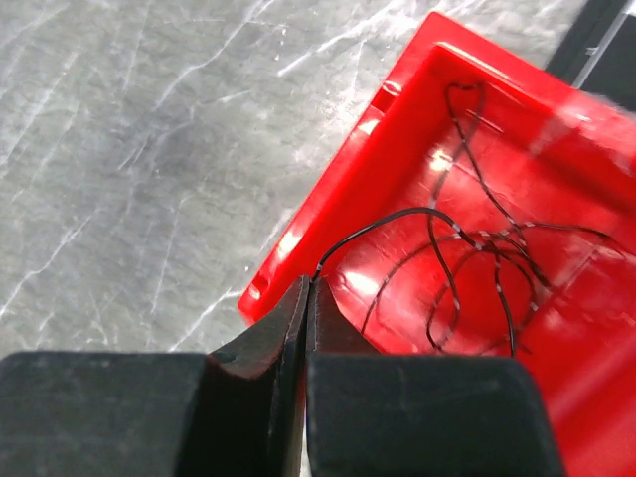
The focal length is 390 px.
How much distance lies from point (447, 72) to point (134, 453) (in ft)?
0.498

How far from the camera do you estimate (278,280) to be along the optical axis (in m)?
0.167

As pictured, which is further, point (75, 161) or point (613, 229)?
point (75, 161)

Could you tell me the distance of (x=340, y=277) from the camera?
0.235 metres

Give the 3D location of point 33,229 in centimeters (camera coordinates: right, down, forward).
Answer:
(-25.8, -0.7, 34.1)

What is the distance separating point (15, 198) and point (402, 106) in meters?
0.369

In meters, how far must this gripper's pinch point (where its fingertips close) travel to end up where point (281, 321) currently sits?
0.052

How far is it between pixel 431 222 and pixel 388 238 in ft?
0.085

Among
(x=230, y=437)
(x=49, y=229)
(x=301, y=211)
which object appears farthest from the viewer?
(x=49, y=229)

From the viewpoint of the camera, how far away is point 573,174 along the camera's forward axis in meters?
0.180

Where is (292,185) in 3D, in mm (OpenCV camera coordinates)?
(-21, -32, 246)

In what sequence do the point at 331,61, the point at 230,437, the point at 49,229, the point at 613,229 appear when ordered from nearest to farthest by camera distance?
the point at 230,437 < the point at 613,229 < the point at 331,61 < the point at 49,229

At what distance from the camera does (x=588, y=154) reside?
0.432 ft

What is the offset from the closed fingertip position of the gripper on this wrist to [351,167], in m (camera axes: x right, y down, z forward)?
(0.015, -0.045, 0.001)

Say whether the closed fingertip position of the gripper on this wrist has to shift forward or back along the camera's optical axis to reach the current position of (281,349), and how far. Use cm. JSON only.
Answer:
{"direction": "back", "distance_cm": 6.9}

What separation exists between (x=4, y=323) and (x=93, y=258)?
0.141 meters

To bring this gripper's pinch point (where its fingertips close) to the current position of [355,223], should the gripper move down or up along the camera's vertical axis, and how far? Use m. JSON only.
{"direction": "up", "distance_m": 0.025}

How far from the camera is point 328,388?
0.032m

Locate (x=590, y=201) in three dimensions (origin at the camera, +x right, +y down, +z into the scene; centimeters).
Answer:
(12.6, -1.7, 18.4)

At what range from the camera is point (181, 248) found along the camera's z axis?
28.2 centimetres

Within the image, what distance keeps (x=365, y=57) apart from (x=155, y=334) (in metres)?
0.245

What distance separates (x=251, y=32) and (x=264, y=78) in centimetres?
3.1

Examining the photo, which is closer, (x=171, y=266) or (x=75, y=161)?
(x=171, y=266)

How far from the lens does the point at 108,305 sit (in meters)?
0.313

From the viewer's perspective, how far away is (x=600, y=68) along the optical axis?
0.546 ft

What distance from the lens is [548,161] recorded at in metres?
0.187

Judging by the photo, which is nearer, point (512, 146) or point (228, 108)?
point (512, 146)
